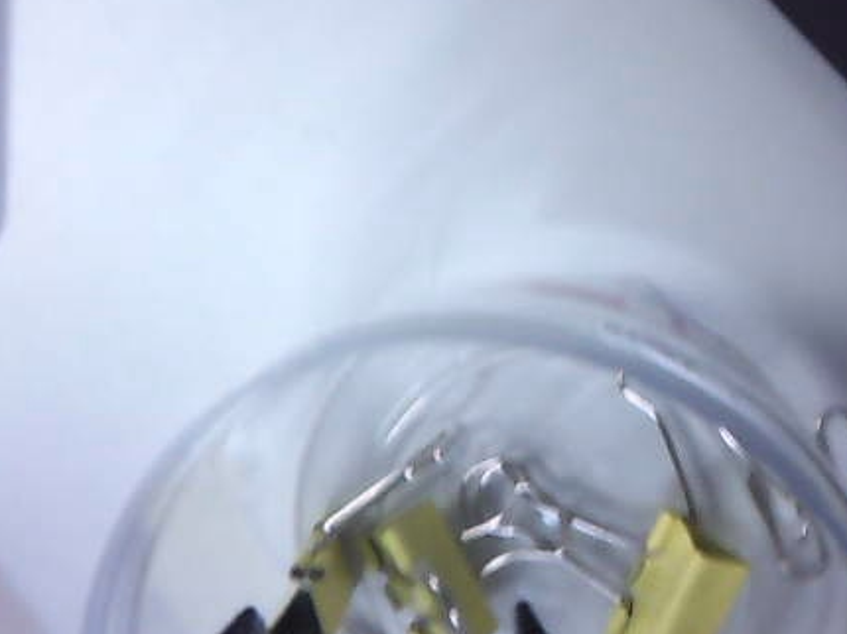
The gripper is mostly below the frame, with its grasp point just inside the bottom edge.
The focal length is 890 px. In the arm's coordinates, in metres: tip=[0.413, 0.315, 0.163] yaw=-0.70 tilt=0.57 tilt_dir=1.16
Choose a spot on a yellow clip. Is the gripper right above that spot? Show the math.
Yellow clip: at (688, 585)
Spot straight below the gripper: (503, 471)
Offset right in the picture ~ 0.033 m
Offset up in the picture ~ -0.016 m
Picture right, in the arm's axes = (cos(yaw), sin(yaw)) = (cos(-0.70), sin(-0.70)) = (0.765, -0.644)
Picture up, in the arm's axes = (-sin(yaw), cos(yaw)) = (0.644, 0.765)
Move = offset right * picture right + offset up * picture up = 0.033 * (0.765, -0.644) + (-0.016) * (0.644, 0.765) = (0.015, -0.033) m
New position = tip + move = (0.413, 0.315) + (0.015, -0.033) = (0.428, 0.282) m
Distance to move = sqrt(0.015**2 + (-0.033)**2) = 0.036 m
Lined up (within 0.02 m)? 0.036 >= 0.02, so no
